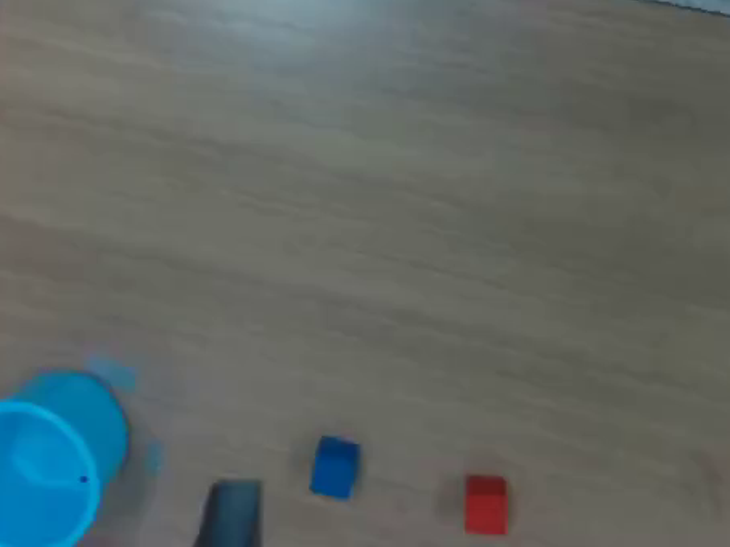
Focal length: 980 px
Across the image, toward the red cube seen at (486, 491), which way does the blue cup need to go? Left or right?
Right.
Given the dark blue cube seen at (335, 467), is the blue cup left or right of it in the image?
Left.
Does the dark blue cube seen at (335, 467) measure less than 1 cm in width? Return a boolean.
False
